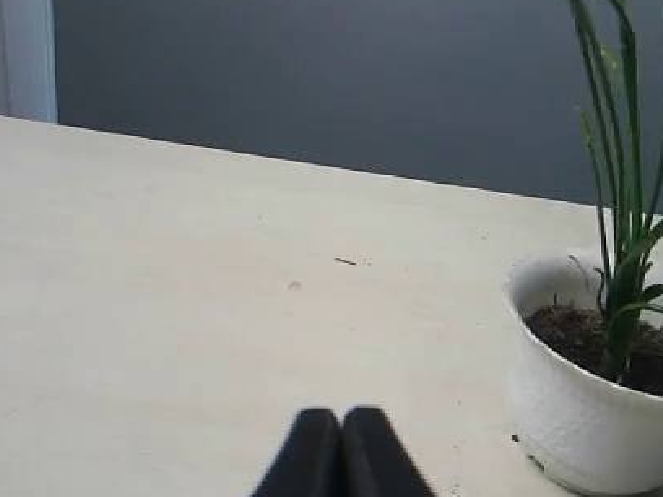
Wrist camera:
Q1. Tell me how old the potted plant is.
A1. Can't tell from the photo.

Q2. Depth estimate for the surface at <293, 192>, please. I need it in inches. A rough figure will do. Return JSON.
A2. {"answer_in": 27}

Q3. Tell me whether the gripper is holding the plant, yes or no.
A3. No, it isn't.

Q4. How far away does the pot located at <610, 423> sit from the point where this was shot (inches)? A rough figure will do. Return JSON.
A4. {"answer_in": 15}

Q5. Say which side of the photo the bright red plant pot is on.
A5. The plant pot is on the right, but it is white, not bright red.

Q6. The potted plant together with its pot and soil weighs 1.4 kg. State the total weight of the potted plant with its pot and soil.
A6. 1.4 kg

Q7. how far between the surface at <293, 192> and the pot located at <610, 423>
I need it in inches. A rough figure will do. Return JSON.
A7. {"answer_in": 15}

